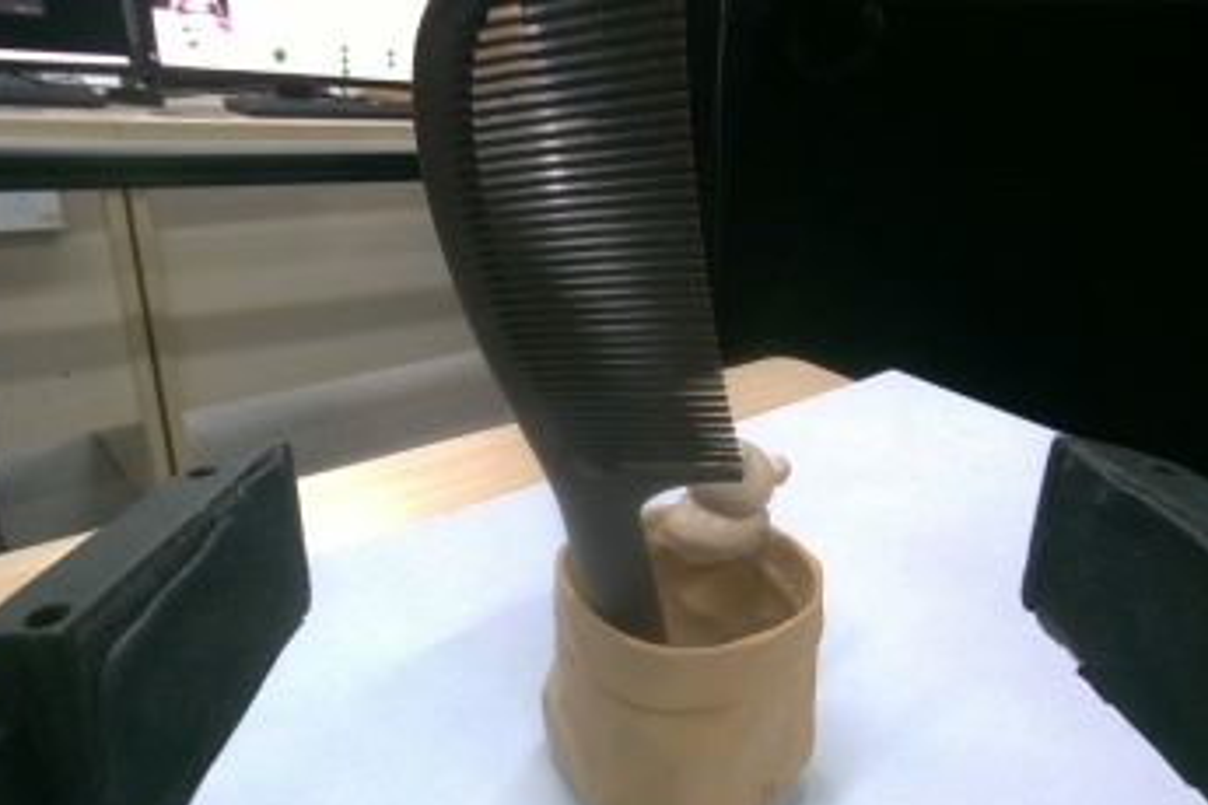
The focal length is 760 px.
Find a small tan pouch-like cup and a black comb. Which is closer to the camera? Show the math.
Small tan pouch-like cup: pixel (684, 715), depth ≈ 19.0 cm
Black comb: pixel (547, 78), depth ≈ 12.8 cm
Compare the depths: 12.8 < 19.0
Answer: black comb
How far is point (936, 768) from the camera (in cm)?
25.2
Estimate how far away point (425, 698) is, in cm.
26.2
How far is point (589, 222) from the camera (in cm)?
13.7
